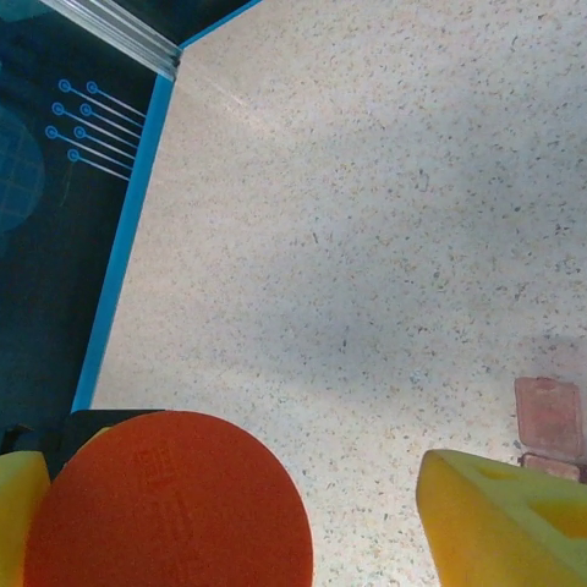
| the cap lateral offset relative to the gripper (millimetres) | left: 13 |
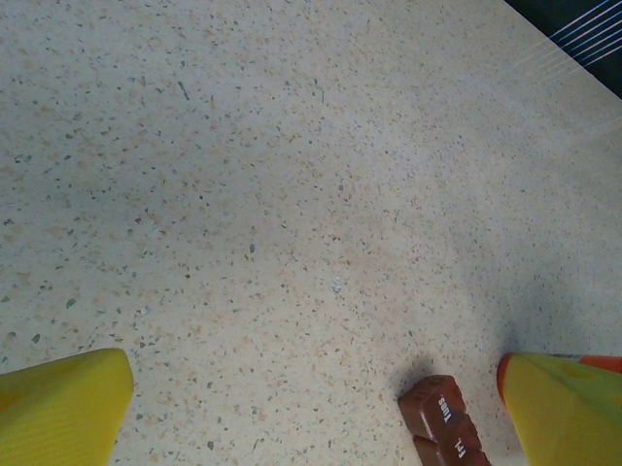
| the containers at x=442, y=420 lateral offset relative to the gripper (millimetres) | right: 83 |
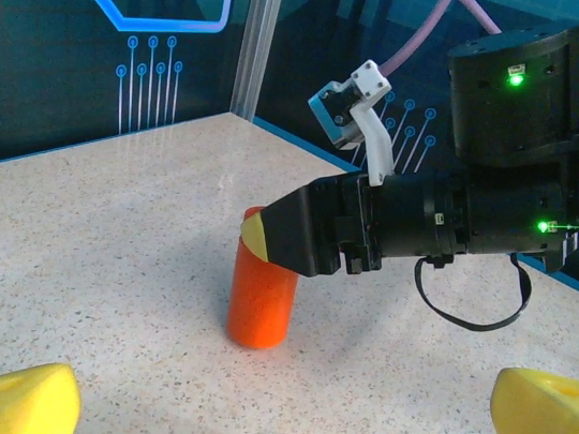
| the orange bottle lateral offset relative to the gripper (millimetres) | left: 17 |
